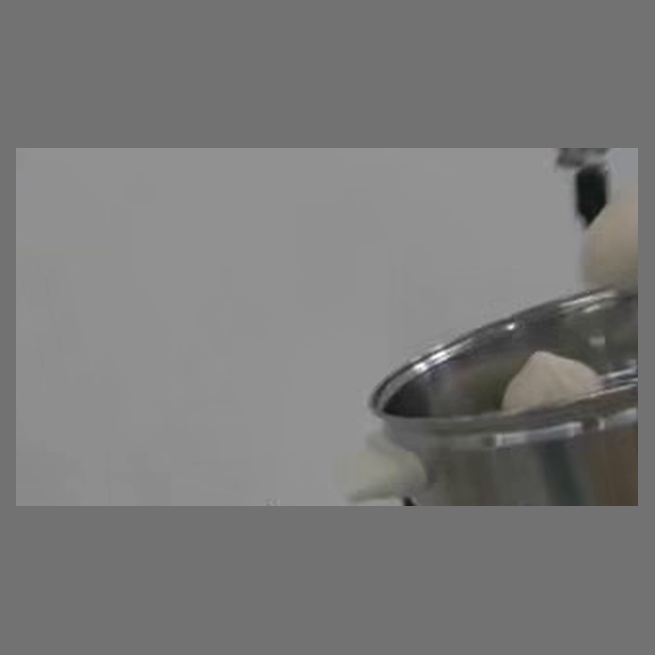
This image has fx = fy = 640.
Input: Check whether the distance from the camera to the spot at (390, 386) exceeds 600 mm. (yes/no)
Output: no
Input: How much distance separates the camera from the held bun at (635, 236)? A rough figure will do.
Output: Estimated at 339 mm.
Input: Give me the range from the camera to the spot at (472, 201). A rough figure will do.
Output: Maybe 678 mm.
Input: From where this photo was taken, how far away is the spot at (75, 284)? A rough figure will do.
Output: It's about 633 mm away.
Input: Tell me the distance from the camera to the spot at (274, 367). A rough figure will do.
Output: Its depth is about 667 mm.
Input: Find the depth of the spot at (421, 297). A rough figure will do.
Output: It's roughly 680 mm from the lens.
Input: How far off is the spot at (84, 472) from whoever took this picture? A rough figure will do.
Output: It's 651 mm away.
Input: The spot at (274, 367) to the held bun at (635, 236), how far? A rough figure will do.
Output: Around 405 mm, point to point.
